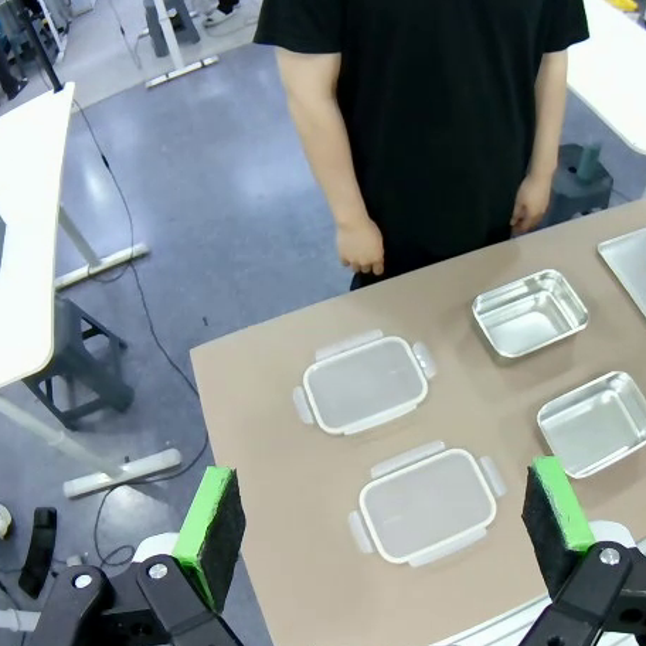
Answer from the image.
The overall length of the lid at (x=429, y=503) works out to 19.2 cm.
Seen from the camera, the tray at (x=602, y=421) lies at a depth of 79.0 cm.
